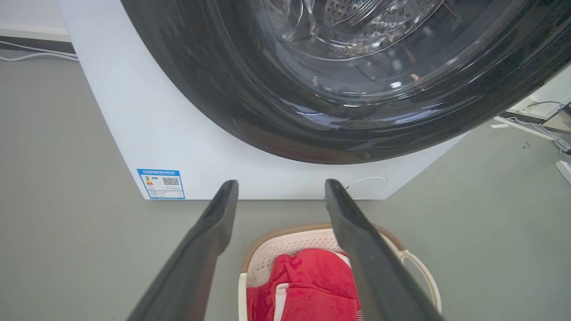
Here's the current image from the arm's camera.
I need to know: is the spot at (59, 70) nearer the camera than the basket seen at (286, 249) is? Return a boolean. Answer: false
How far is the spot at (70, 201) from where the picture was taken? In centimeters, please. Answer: 40.6cm
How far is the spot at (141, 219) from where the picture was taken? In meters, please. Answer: 0.411m
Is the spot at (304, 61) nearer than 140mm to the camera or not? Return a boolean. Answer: false
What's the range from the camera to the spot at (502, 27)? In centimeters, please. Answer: 22.9cm
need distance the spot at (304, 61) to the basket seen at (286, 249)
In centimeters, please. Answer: 30.4cm
